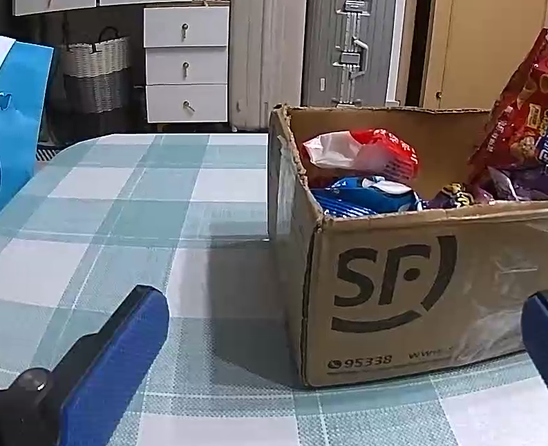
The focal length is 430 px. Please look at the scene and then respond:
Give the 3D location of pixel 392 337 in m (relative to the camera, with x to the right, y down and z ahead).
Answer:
(0.070, 0.072, 0.249)

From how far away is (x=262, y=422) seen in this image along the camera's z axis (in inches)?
9.92

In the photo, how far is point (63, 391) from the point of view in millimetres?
69

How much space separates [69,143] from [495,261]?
244.3cm

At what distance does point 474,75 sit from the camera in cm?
243.8

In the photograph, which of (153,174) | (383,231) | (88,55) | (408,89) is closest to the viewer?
(383,231)

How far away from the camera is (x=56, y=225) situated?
17.64 inches

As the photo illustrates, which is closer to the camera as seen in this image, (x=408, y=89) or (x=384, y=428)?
(x=384, y=428)

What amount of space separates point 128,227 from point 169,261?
3.36 inches

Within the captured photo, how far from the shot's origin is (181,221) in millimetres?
467

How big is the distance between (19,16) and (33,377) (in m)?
2.482

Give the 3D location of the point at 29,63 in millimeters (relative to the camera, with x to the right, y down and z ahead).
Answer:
(-385, -222, 541)

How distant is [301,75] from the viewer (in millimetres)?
2039

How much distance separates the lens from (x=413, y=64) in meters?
2.461

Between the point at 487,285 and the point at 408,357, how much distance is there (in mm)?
71

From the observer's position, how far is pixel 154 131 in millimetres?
2295

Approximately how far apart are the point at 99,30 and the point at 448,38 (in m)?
2.107

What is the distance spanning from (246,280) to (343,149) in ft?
0.493

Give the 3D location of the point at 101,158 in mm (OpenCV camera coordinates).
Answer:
(-269, -92, 615)

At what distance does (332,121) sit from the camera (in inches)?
14.72

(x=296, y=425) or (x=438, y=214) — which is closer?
(x=438, y=214)

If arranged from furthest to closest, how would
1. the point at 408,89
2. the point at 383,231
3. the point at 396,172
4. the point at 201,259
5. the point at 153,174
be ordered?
the point at 408,89, the point at 153,174, the point at 201,259, the point at 396,172, the point at 383,231

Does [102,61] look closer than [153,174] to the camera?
No
